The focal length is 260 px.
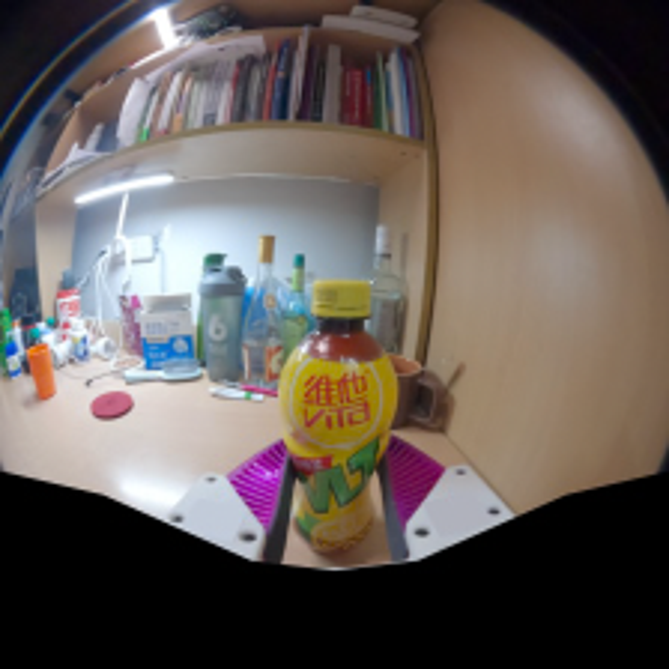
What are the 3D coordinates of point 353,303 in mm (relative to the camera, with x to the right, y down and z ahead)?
(7, -12, 103)

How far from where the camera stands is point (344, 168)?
1.639 ft

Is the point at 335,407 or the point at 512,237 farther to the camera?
the point at 512,237

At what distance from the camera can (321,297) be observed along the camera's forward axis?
10.4 centimetres

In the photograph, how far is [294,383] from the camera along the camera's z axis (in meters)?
0.105

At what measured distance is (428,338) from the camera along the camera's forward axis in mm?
444

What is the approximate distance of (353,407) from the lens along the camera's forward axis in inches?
3.96

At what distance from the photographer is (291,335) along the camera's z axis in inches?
19.48

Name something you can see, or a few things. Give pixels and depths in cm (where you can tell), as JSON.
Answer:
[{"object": "light wooden desk", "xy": [135, 443], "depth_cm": 23.8}, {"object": "white box", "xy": [171, 333], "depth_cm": 47.6}, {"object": "red lid", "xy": [111, 404]}, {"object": "yellow lemon-tea bottle", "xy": [338, 419], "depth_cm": 10.0}, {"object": "tall wooden panel", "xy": [554, 240]}]

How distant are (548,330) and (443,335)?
0.684 feet

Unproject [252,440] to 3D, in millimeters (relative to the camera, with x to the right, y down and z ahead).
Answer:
(-110, 141, 311)

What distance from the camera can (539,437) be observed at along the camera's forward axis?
184 mm

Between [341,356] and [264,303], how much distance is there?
380 mm

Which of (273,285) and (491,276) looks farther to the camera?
(273,285)

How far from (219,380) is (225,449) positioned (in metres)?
0.212

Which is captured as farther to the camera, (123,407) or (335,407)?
(123,407)

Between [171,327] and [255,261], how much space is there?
334 mm

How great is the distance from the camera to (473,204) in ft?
0.952
